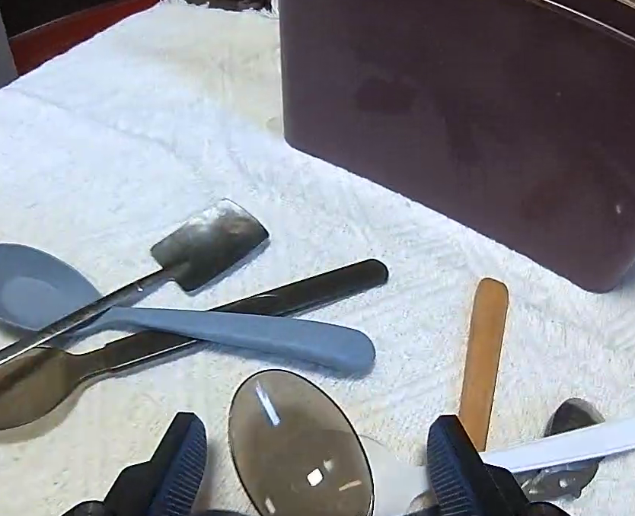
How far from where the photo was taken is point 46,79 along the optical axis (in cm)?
29.3

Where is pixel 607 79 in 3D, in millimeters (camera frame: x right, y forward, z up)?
(92, 122, 59)

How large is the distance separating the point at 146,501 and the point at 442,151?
6.34 inches

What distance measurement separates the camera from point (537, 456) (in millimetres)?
123

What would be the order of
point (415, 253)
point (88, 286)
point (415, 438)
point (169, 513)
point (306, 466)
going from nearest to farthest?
point (169, 513) → point (306, 466) → point (415, 438) → point (88, 286) → point (415, 253)

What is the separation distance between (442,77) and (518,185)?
1.99 inches

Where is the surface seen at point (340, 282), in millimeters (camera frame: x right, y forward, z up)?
(9, 172, -9)

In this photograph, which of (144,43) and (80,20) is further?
(80,20)

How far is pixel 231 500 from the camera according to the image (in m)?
0.120

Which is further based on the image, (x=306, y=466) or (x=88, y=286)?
(x=88, y=286)

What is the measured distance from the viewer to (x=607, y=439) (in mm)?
129

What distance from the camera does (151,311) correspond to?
157 millimetres

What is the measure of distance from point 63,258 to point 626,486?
23.5 cm

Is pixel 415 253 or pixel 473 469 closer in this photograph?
pixel 473 469

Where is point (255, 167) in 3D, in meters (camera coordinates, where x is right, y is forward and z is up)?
(-0.029, 0.219, 0.043)

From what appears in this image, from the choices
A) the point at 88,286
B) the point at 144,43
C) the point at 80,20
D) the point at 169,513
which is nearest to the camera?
the point at 169,513

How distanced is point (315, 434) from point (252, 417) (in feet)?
0.060

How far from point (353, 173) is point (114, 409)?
0.481 feet

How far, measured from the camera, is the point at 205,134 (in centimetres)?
23.6

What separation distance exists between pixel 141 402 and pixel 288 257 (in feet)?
0.255

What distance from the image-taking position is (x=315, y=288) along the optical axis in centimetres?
17.0

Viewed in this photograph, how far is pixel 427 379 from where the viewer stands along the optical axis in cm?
15.0

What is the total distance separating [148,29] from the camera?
1.127ft
